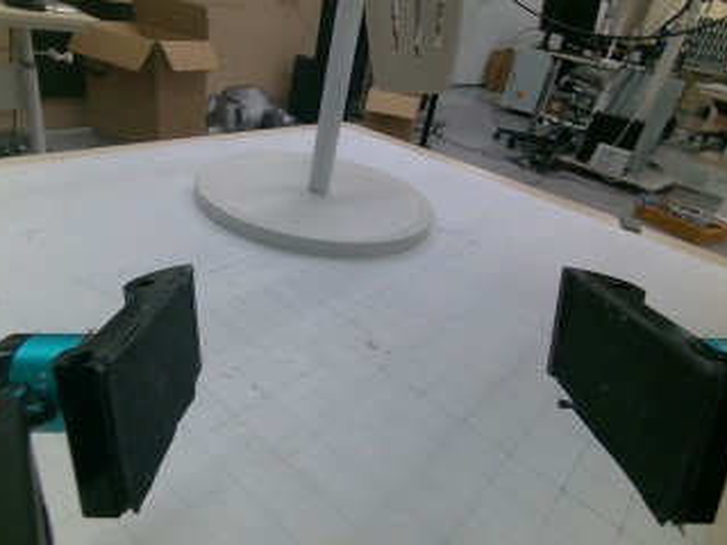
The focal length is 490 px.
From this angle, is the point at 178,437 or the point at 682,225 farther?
the point at 682,225

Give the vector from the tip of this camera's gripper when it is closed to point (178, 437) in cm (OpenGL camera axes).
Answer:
(-7.7, -6.0, -8.2)

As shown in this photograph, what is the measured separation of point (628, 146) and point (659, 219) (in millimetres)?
616

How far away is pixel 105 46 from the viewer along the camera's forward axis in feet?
6.359

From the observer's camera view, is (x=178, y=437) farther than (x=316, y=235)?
No

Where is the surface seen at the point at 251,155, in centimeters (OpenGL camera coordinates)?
(-11.2, 11.6, -48.1)

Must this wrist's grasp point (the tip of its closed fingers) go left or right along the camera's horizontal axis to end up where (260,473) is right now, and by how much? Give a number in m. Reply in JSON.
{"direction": "left", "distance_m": 0.042}

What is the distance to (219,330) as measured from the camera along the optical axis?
0.852ft

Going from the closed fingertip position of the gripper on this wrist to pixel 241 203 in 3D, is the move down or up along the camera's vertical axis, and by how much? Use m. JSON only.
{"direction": "up", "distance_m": 0.062}

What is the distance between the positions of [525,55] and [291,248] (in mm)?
3798

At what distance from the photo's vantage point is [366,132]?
0.708m

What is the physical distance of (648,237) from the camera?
1.754 ft

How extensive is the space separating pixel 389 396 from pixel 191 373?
0.162m

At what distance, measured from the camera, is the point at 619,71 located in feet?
10.280

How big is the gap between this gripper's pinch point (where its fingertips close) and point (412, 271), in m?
0.250

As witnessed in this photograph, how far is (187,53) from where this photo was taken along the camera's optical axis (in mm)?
1967

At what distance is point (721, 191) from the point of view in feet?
10.919

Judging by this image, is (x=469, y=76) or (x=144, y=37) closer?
(x=144, y=37)

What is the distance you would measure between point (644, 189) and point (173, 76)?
8.726ft

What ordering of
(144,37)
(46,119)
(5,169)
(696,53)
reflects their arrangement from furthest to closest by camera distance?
1. (696,53)
2. (46,119)
3. (144,37)
4. (5,169)

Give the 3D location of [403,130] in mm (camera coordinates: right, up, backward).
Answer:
(198, 725, -2541)

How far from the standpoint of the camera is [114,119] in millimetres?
2153

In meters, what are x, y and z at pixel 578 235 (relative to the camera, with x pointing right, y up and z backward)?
(0.208, 0.037, -0.496)

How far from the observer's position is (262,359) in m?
0.247

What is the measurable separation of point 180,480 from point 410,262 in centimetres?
23.5

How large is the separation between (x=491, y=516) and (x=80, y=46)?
2.411m

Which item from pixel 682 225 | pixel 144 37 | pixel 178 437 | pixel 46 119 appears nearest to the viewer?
pixel 178 437
